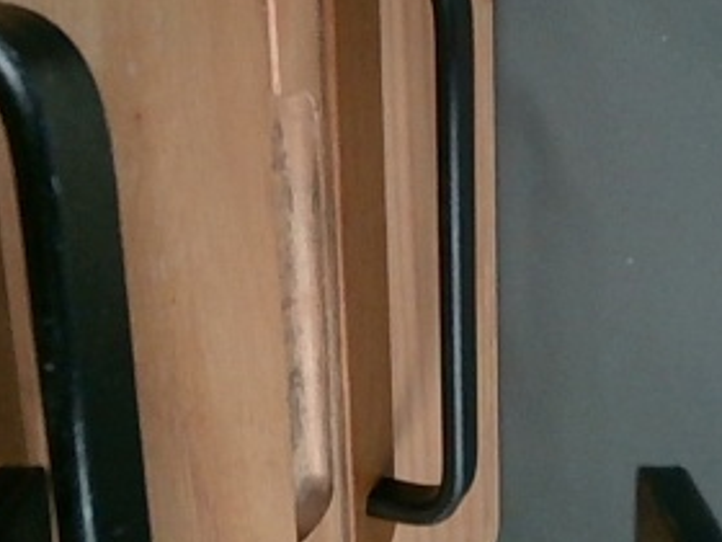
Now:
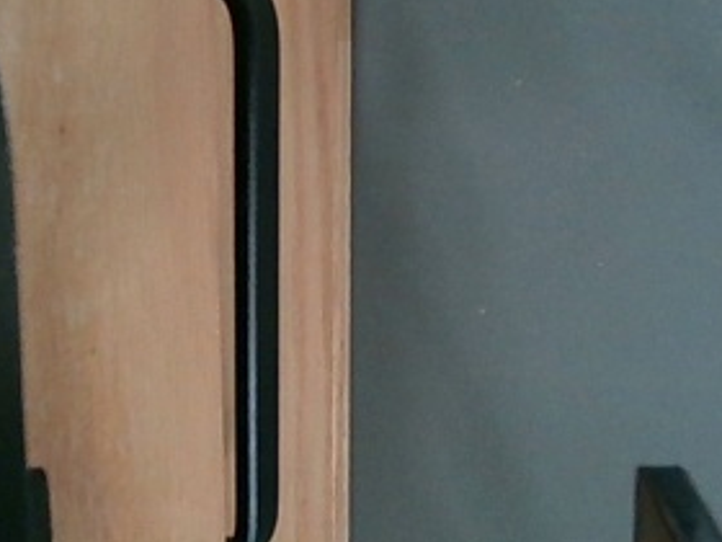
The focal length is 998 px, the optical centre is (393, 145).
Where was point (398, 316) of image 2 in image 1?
[544, 268]
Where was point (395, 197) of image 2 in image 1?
[539, 154]
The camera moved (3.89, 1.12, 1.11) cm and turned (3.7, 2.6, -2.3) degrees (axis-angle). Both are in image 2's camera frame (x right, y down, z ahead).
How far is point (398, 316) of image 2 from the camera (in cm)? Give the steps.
Match in image 1: (544, 268)
Lens distortion: small
Corrected for the turn = (544, 268) rotated by (-3.7, -2.6, 2.3) degrees = (493, 338)
Shift in x = 493 - 398 = 95 px
Pixels from centre = 493 - 393 = 100 px
Depth = (focal length · move right - pixels from centre · move ahead) / shift = (998 · 3.89 - 100 · 1.11) / 95 = (3882.22 - 111) / 95 = 3771.22 / 95 = 39.7 cm
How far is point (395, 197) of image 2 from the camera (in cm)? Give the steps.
Match in image 1: (539, 154)
Lens distortion: small
Corrected for the turn = (539, 154) rotated by (-3.7, -2.6, 2.3) degrees = (492, 223)
Shift in x = 492 - 395 = 97 px
Pixels from centre = 492 - 393 = 99 px
Depth = (focal length · move right - pixels from centre · move ahead) / shift = (998 · 3.89 - 99 · 1.11) / 97 = (3882.22 - 109.89) / 97 = 3772.33 / 97 = 38.9 cm
